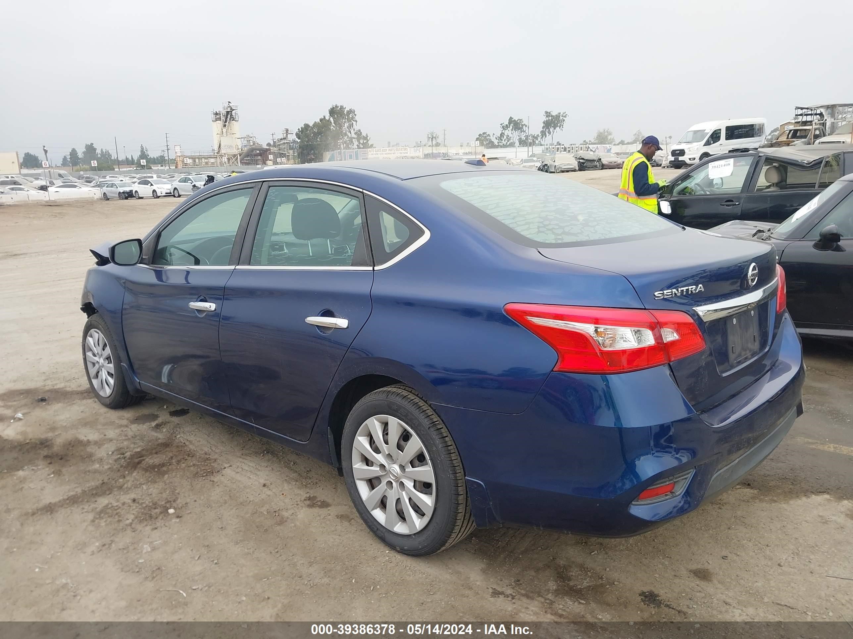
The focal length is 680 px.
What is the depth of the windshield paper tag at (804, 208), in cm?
560.5
